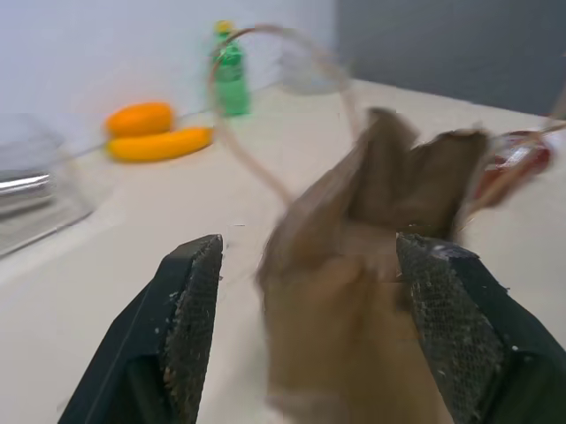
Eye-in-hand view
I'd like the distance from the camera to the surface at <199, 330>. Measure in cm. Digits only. 7.7
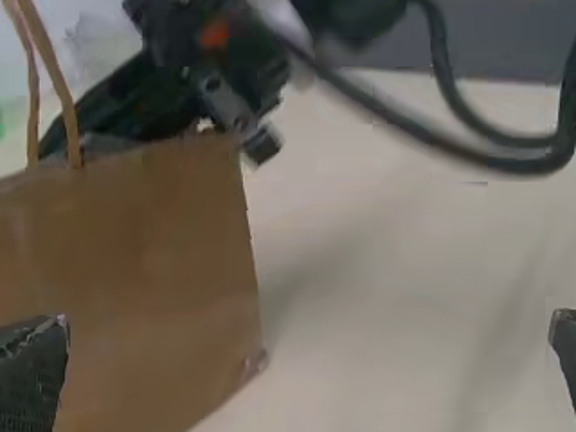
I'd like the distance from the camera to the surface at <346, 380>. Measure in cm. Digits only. 31.7
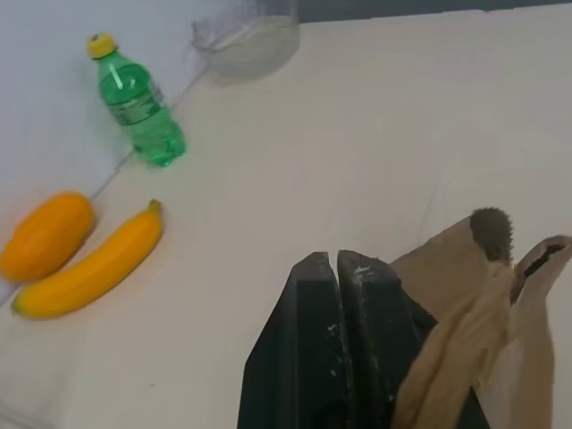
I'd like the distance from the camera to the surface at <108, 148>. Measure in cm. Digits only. 57.5
